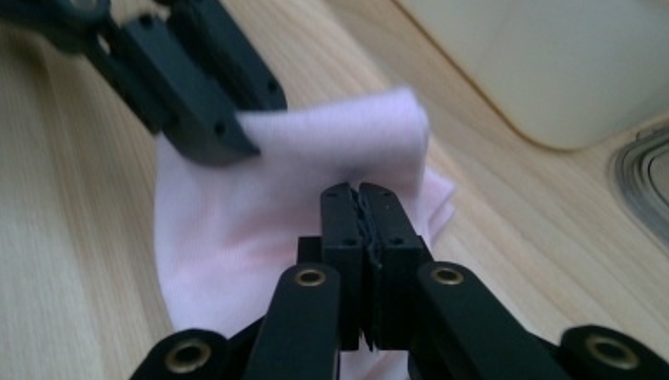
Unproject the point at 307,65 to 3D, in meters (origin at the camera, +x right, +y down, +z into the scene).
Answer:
(-0.014, -0.062, 0.188)

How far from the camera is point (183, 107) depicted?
0.278 ft

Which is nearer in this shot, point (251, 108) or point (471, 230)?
point (251, 108)

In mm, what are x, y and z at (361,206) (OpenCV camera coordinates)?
(6, 4, 85)

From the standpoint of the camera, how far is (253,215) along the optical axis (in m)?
0.099

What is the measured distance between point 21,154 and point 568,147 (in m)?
0.228

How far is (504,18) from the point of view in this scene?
0.164 meters

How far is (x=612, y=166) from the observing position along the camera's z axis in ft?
0.596

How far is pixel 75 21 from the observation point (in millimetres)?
74

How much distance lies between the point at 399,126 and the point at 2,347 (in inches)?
4.99

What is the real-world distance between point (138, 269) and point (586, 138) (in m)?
0.189

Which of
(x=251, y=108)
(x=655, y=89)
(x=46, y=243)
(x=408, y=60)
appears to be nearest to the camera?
(x=251, y=108)

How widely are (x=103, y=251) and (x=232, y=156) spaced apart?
0.073 metres

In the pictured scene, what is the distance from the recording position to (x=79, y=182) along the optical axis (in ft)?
0.447

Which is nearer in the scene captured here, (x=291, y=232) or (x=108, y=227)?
(x=291, y=232)

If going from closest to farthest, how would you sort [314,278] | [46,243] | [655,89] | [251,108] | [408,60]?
[314,278]
[251,108]
[46,243]
[655,89]
[408,60]

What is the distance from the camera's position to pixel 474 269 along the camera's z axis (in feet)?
0.467

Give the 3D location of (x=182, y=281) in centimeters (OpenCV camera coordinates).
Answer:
(-4.1, 2.5, 10.1)

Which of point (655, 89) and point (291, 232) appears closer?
point (291, 232)

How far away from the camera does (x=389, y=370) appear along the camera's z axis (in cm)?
10.5

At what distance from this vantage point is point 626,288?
0.148m

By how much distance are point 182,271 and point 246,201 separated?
27 mm

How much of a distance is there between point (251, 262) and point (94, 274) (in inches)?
2.33
